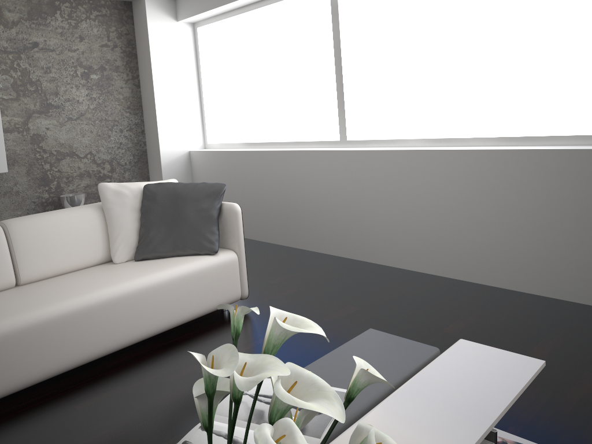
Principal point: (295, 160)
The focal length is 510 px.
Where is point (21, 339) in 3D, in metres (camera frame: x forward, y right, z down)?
(2.21, -1.19, 0.78)

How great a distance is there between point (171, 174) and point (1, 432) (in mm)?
3546

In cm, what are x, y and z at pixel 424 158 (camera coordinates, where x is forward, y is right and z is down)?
(347, 88, -2)

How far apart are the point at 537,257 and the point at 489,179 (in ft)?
1.73

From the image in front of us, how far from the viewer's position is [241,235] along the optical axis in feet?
10.2

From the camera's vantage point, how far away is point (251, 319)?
117 inches

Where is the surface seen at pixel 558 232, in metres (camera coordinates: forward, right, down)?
(2.89, 1.49, 0.41)

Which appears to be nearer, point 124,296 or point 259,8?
point 124,296

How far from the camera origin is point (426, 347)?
1.80m

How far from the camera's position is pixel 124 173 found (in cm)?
537

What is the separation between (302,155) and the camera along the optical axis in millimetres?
4327

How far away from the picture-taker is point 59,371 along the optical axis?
2.33m

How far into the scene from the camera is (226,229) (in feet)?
10.3

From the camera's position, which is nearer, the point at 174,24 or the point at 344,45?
the point at 344,45

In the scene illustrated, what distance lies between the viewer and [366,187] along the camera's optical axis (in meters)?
3.86

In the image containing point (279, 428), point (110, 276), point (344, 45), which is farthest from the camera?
point (344, 45)

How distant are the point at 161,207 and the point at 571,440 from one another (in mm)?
2364

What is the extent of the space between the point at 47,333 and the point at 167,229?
936mm

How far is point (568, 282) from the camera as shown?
2.89 m

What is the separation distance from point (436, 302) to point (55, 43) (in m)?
4.14

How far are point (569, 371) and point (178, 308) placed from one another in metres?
1.91

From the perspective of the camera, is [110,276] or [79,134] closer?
[110,276]

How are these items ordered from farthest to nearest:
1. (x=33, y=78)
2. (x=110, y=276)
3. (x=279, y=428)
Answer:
(x=33, y=78) → (x=110, y=276) → (x=279, y=428)
